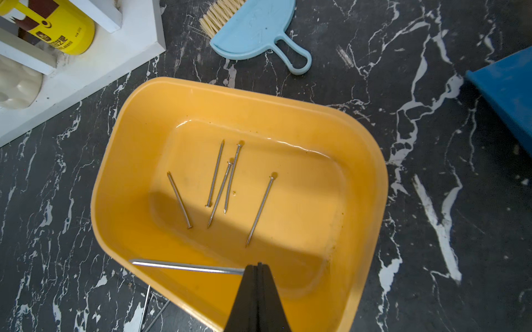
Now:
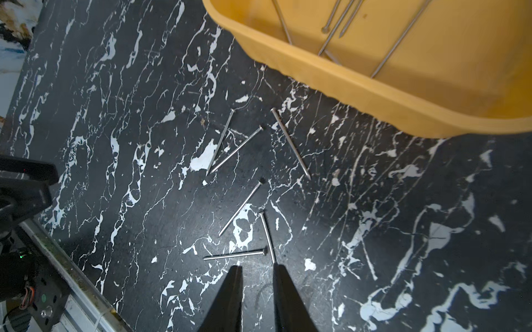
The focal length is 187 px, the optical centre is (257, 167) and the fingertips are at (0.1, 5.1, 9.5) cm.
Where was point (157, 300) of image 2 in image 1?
out of view
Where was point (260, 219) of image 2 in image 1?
out of view
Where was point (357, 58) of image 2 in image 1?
[233, 231]
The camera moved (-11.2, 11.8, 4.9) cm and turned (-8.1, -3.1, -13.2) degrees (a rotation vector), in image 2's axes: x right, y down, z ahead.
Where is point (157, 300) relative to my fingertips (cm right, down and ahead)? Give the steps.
Match in image 1: out of view, so can't triangulate
Estimated depth ≈ 22.1 cm
Right of the camera ≈ -11.8 cm
Down from the camera ≈ 14.7 cm
From the fingertips = (right, down, depth) − fingertips = (-11.8, 14.7, 22.1) − (0.1, 5.1, 9.5) = (-11.9, 9.6, 12.6) cm
Between the fingers? no
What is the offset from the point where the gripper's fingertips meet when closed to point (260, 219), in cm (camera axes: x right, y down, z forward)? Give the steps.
Match in image 1: out of view, so can't triangulate
Estimated depth ≈ 18.8 cm
Right of the camera ≈ 0.3 cm
Down from the camera ≈ 4.9 cm
From the fingertips = (right, down, depth) − fingertips = (0.3, 4.9, 18.8) − (0.1, 5.1, 9.5) = (0.2, -0.2, 9.3) cm
Between the fingers? no
